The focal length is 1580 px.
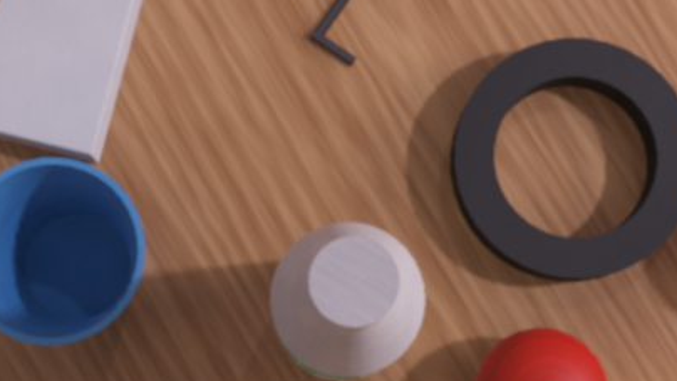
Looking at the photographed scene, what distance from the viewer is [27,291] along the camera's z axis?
29.10 inches

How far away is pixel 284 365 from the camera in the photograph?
0.75 m

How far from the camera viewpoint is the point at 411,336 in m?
0.61

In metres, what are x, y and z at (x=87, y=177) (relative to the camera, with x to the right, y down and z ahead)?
(-0.108, -0.006, 0.681)

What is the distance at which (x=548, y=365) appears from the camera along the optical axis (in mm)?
695

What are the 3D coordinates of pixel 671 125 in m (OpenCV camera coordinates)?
(0.155, -0.030, 0.740)

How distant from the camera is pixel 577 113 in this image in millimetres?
765

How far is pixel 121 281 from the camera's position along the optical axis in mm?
746

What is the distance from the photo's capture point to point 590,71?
0.74 metres

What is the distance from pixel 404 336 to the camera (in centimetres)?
60.1
